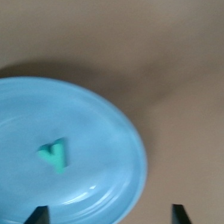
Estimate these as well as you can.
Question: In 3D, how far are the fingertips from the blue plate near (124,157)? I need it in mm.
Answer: About 74 millimetres.

